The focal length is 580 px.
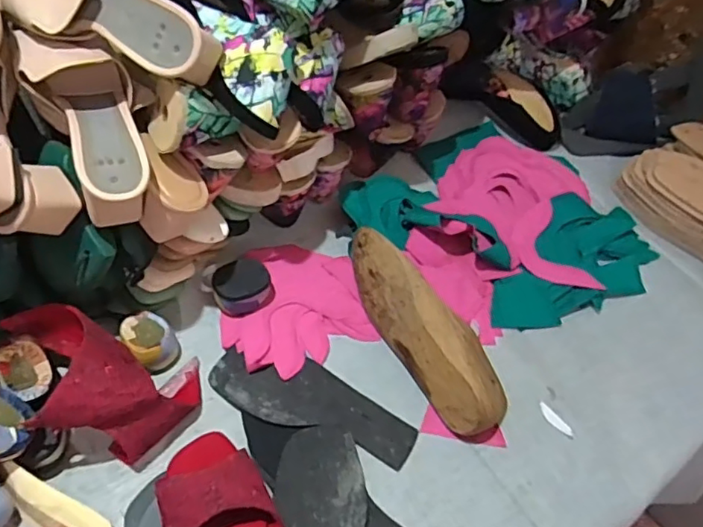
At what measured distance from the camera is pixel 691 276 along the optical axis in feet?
2.535

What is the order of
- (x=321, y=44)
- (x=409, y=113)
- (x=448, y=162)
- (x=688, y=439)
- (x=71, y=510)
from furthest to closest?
(x=448, y=162) > (x=409, y=113) > (x=688, y=439) > (x=321, y=44) > (x=71, y=510)

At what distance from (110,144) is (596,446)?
1.805 ft

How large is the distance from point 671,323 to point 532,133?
1.060ft

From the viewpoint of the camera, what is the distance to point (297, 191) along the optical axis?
2.129ft

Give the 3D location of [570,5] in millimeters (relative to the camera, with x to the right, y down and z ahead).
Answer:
(277, -330, 766)

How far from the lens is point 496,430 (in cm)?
60.3

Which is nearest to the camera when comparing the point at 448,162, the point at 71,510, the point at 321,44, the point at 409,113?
the point at 71,510

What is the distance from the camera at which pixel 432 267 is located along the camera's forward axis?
69.8cm

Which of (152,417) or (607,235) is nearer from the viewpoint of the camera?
(152,417)

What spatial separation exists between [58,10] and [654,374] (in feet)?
2.283

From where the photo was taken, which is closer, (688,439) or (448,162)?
(688,439)

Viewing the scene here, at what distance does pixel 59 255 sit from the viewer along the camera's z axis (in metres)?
0.515

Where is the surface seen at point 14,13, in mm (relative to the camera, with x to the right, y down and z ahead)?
(-297, -220, 483)

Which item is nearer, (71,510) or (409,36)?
(71,510)

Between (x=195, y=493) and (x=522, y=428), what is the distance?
329 millimetres

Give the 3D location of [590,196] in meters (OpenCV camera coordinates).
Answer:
(0.325, -0.093, 0.830)

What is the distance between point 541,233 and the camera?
29.34 inches

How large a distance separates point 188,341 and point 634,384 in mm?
485

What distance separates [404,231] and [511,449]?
0.269 metres

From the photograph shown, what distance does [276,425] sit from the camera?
56.0 cm

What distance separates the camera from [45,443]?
49.2 centimetres

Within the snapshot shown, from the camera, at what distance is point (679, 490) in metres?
1.068
